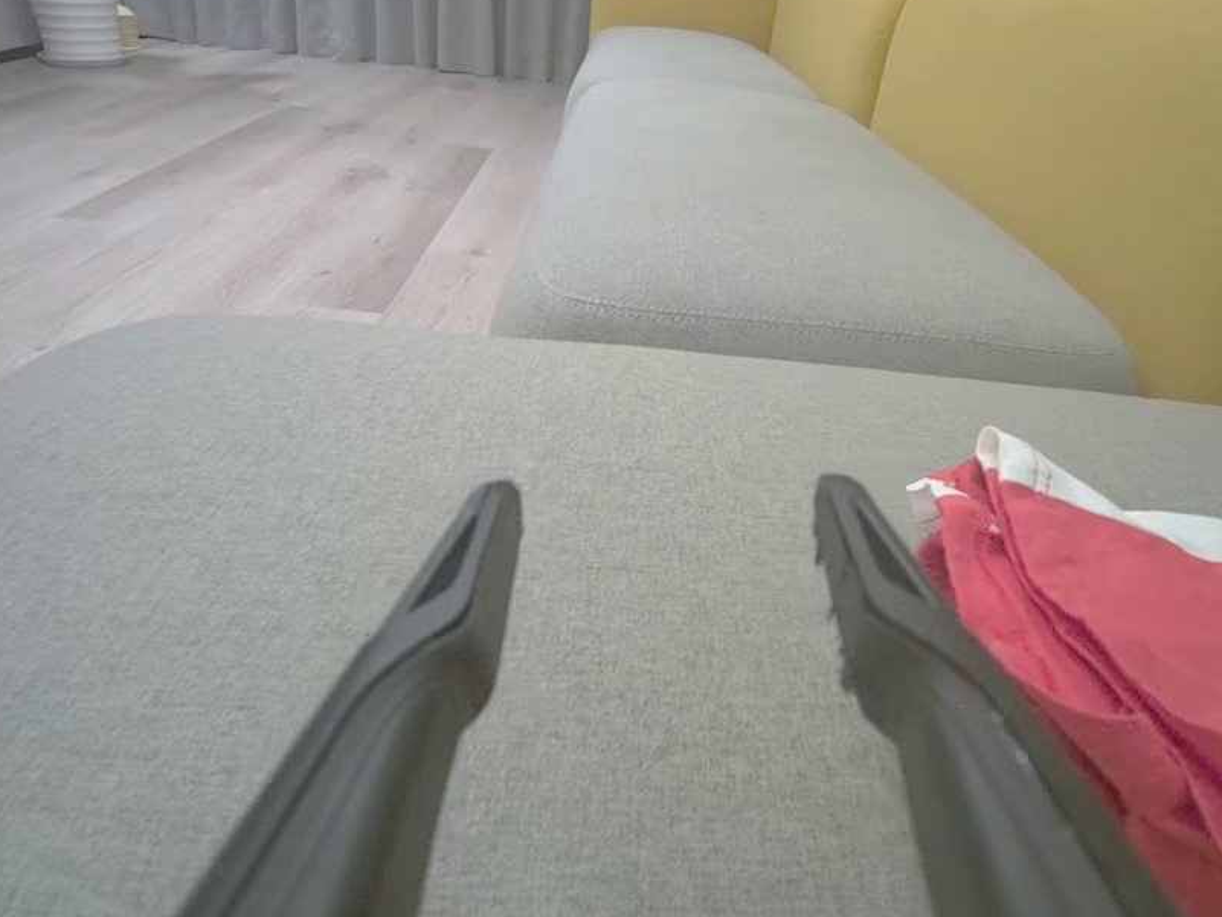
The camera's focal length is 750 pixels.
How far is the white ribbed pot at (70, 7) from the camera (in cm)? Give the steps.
True span ≈ 28.4 cm
Endpoints: (33, 10), (118, 4)
Span in the image = √((118 − 33)² + (10 − 4)²) = 85 px
Distance = focal length × true span ÷ span in the image = 750 × 28.4 ÷ 85 = 250.6 cm
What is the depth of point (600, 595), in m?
0.252
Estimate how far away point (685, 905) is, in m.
0.176
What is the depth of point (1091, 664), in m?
0.163
